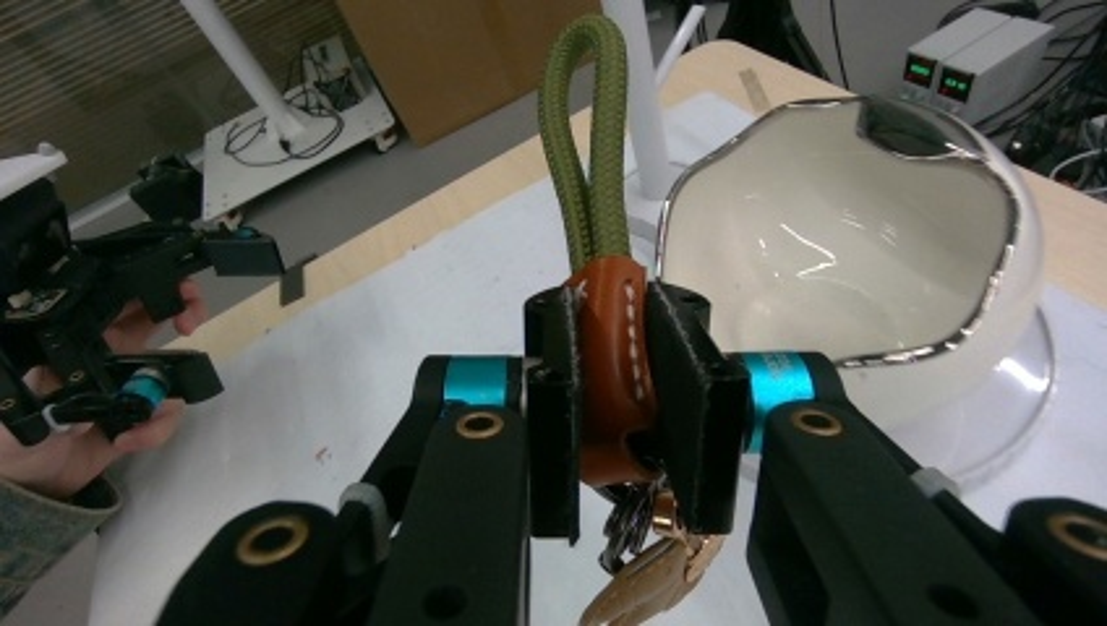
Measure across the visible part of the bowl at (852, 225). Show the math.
Actual size ≈ 13.7 cm
Edge pixels: (692, 164), (1027, 323)
Apparent size = sqrt((1027 - 692)^2 + (323 - 164)^2) = 371 px
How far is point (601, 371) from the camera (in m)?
0.097
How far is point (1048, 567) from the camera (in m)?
0.053
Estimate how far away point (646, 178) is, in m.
0.352
